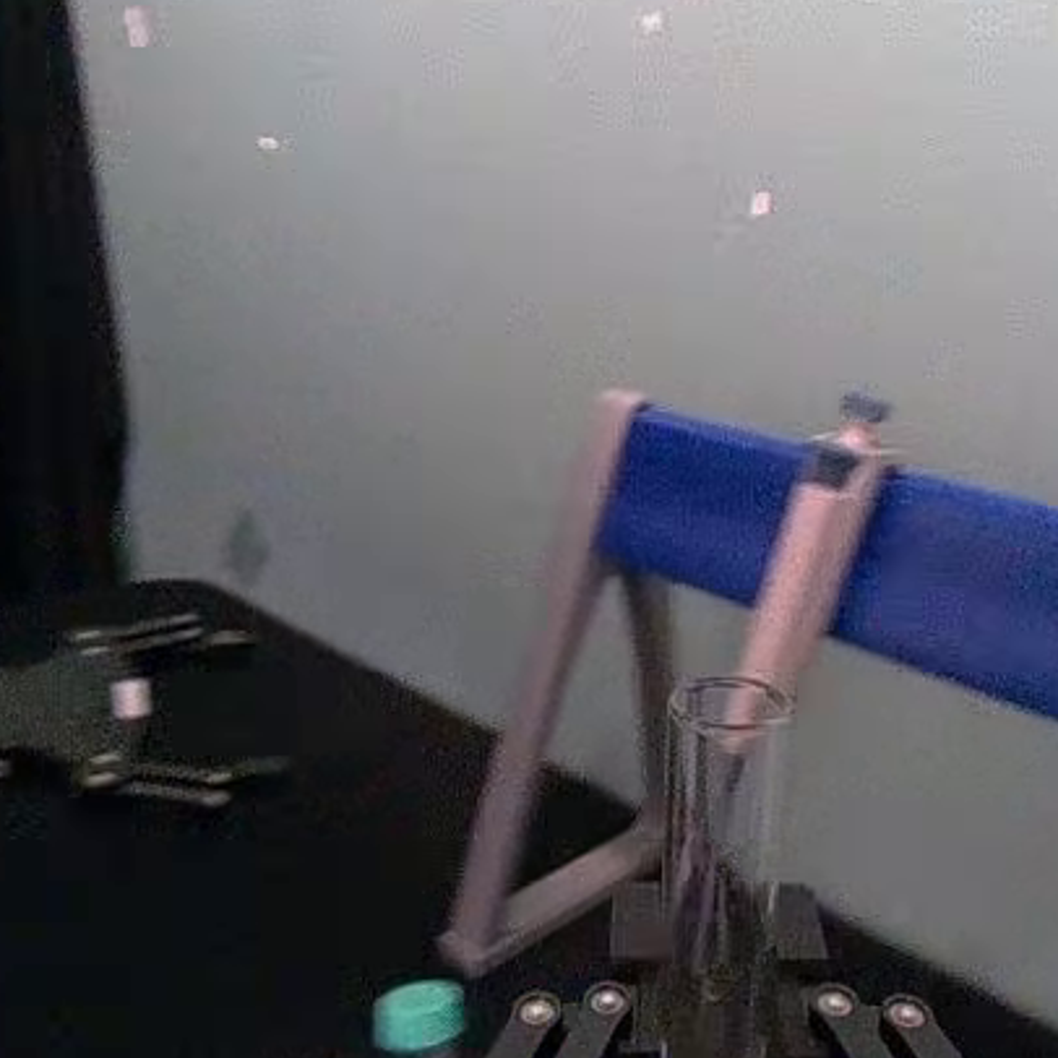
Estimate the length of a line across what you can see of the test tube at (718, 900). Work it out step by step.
True size ≈ 1.5 cm
Edge pixels: (664, 897), (775, 904)
Size in pixels = √((775 − 664)² + (904 − 897)²) = 111 px
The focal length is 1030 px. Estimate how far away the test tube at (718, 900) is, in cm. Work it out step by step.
Depth = focal length × true size ÷ size in pixels = 1030 × 1.5 ÷ 111 = 13.9 cm
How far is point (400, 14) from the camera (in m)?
0.64
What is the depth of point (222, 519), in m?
0.91
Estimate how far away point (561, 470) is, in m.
0.64
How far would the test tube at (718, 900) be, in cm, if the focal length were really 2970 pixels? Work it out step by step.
Depth = focal length × true size ÷ size in pixels = 2970 × 1.5 ÷ 111 = 40.1 cm
